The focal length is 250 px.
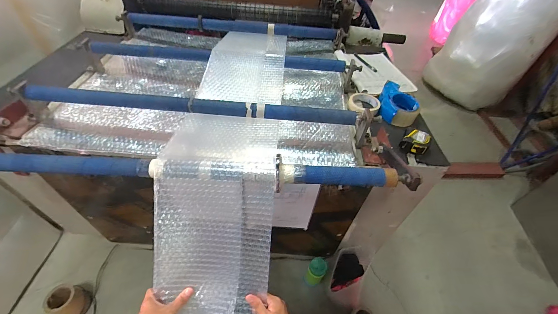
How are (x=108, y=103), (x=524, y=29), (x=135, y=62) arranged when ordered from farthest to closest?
1. (x=524, y=29)
2. (x=135, y=62)
3. (x=108, y=103)

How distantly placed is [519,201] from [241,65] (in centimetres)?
197.0

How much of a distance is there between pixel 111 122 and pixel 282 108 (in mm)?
472

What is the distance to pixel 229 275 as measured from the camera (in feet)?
1.597

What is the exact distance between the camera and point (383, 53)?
1.014 meters

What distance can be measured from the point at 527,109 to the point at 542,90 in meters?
0.154

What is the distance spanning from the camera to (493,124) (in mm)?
2075

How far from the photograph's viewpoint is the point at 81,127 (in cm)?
64.8

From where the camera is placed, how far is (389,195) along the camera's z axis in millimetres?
736

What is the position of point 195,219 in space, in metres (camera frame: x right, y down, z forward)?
(-0.164, 0.122, 0.484)

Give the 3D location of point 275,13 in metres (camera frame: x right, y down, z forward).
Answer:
(-0.013, -0.600, 1.035)

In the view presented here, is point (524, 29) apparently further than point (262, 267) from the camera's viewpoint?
Yes

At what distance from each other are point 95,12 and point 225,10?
54.5 cm

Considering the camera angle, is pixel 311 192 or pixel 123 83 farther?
pixel 123 83

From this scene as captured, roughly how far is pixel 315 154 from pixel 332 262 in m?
0.581

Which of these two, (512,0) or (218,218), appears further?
(512,0)

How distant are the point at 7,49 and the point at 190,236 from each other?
1035 mm

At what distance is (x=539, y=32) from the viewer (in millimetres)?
1558

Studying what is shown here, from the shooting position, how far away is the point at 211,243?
0.494m

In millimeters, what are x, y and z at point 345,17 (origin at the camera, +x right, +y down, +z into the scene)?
(273, -573, 1017)

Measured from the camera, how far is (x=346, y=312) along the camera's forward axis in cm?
103.9

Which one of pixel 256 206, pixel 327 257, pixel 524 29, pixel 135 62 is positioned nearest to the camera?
pixel 256 206

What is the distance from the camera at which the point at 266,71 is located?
727 millimetres
